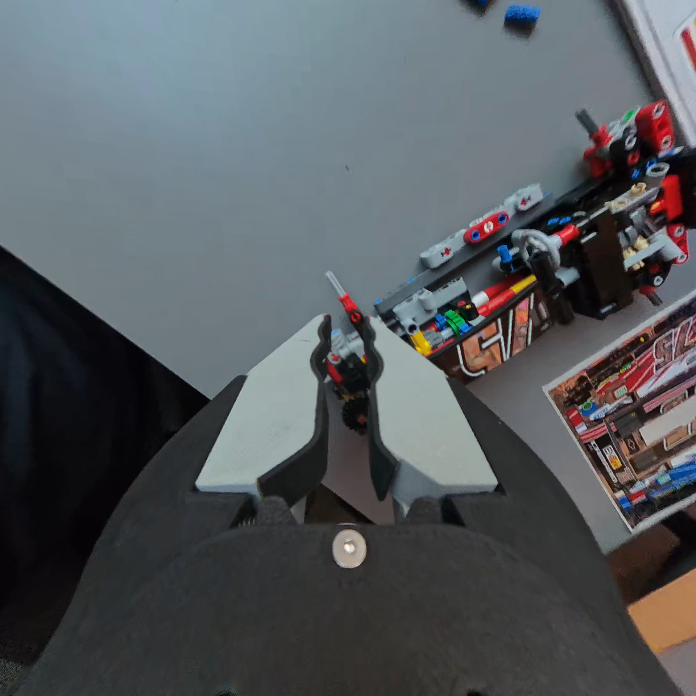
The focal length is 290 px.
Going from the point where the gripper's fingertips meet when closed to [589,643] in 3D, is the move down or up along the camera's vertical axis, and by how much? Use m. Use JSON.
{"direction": "down", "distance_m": 0.055}

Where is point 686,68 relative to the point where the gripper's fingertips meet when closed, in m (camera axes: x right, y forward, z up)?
(0.181, 0.003, 0.135)

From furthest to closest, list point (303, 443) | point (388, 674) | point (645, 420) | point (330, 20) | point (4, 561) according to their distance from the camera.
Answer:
point (645, 420) → point (4, 561) → point (330, 20) → point (303, 443) → point (388, 674)

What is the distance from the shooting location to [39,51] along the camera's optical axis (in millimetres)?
139

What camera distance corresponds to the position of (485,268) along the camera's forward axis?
0.617ft

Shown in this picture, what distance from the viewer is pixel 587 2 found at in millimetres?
147

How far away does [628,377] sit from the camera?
224mm

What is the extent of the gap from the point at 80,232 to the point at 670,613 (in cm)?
50.5

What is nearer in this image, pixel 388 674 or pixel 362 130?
pixel 388 674

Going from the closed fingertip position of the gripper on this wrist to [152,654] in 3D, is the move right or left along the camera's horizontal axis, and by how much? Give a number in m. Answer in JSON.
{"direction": "left", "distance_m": 0.026}

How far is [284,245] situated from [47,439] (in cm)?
20.9

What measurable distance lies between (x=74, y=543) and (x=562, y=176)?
0.428 metres

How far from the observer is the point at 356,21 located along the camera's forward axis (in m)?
0.144

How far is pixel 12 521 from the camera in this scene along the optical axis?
0.184 metres

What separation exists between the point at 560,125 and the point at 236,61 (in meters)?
0.177

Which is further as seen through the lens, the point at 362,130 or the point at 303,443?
the point at 362,130

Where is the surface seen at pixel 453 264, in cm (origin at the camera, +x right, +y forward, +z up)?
(6.3, 17.6, 5.0)

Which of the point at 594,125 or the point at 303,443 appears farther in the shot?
the point at 594,125

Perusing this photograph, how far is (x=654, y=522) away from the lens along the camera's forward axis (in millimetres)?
279

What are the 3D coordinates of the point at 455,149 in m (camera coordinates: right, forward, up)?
(0.061, 0.165, 0.112)

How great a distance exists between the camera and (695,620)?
0.226m

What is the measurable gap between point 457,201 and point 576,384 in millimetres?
166

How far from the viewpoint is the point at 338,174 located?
6.53 inches

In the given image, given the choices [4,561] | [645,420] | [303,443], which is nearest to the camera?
[303,443]

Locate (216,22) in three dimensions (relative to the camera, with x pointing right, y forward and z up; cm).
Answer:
(-6.3, 14.0, 15.6)

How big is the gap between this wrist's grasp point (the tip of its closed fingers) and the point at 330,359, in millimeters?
29

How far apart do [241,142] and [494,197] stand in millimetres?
148
